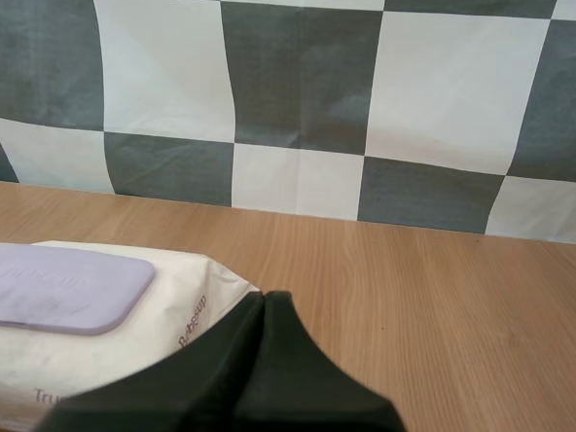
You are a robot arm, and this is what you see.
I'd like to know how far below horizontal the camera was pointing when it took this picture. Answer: 31 deg
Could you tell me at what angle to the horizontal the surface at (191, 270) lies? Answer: 5 deg
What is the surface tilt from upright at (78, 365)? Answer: 70 deg
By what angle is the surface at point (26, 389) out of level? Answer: 74 deg
